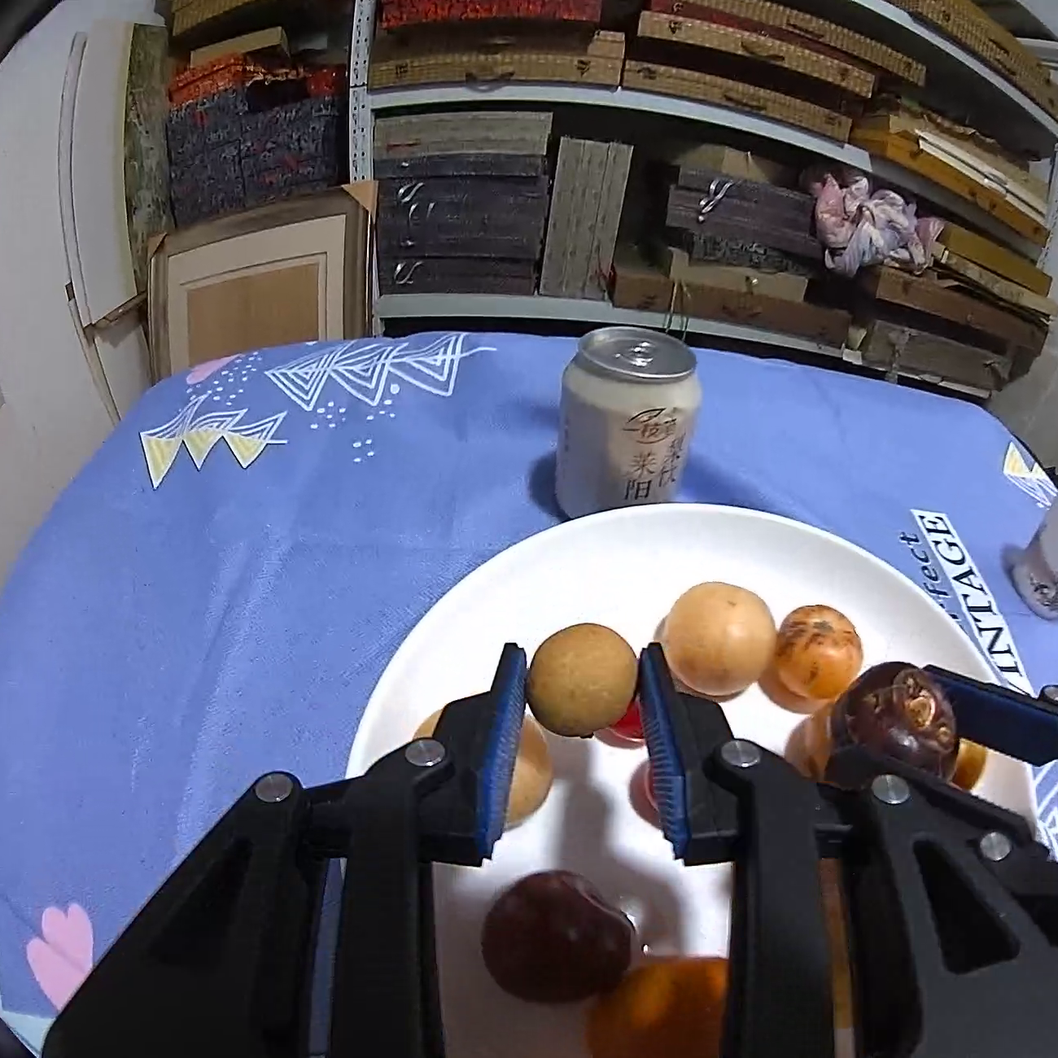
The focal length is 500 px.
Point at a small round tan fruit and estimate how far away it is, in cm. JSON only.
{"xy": [585, 670], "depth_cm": 11.0}
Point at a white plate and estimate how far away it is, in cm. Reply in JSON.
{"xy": [617, 567], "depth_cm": 20.7}
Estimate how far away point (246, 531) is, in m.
0.226
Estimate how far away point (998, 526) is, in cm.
29.5
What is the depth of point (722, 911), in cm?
12.5
